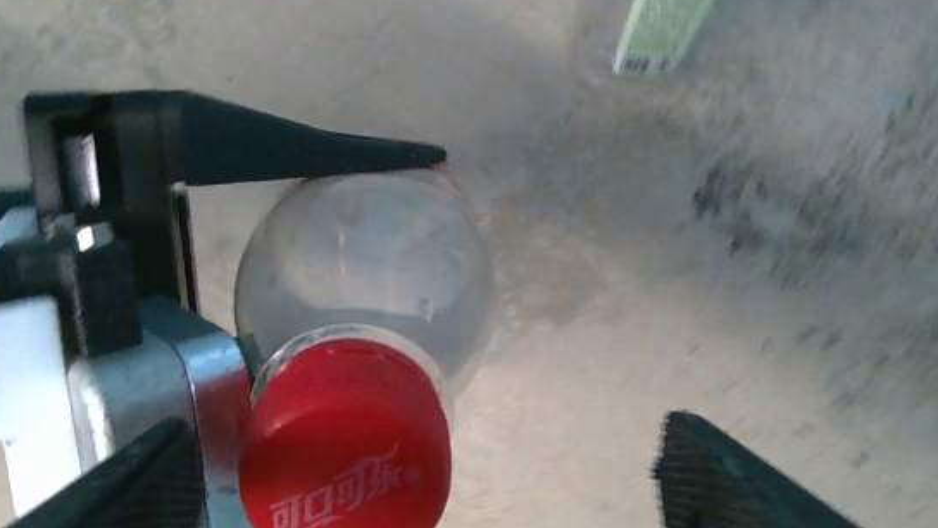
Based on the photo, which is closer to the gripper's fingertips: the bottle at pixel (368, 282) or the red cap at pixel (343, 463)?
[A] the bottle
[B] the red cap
B
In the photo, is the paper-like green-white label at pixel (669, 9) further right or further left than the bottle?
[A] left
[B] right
B
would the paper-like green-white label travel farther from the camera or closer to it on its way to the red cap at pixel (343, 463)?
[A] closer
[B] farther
A
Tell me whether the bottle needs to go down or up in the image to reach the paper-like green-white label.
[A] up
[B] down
A
